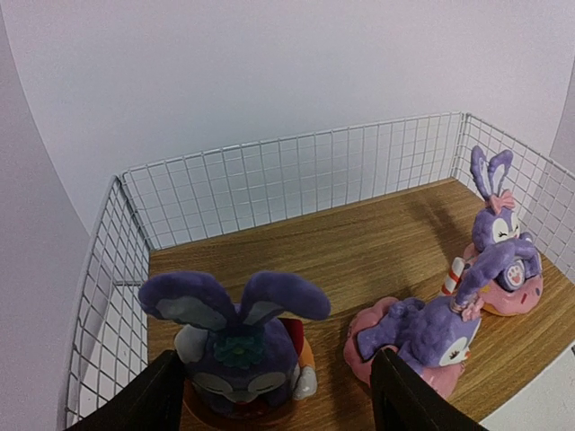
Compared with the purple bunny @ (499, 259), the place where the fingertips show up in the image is lower.
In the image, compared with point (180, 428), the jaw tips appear higher.
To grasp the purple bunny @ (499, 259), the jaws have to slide right.
